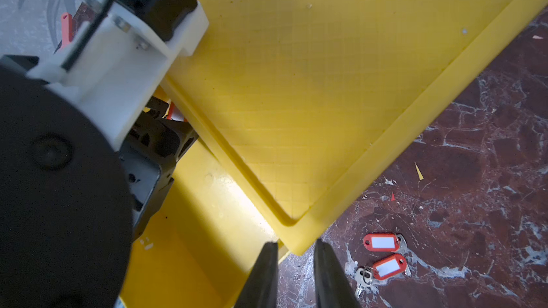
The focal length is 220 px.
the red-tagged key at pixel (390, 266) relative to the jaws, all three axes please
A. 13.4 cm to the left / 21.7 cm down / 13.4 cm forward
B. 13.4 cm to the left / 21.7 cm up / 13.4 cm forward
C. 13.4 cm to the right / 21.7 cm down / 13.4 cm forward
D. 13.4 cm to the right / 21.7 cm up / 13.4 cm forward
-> C.
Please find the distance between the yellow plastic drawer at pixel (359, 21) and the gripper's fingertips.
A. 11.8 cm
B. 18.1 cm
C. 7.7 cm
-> A.
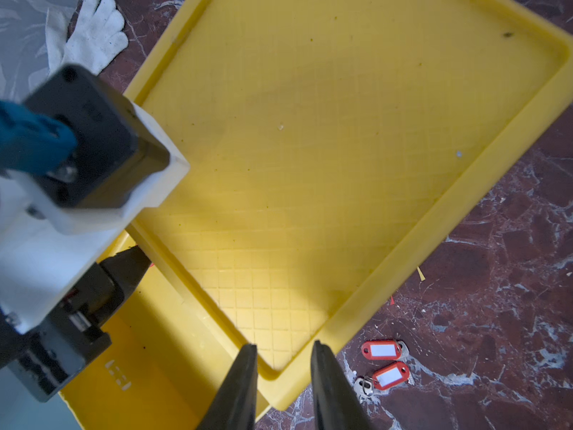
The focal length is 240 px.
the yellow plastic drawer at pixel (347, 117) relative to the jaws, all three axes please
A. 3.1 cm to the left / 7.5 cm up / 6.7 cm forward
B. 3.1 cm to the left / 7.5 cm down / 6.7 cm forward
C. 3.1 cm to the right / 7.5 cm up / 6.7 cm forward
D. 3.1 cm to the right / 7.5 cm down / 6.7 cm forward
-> C.
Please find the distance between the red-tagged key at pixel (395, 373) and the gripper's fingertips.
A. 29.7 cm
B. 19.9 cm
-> A.
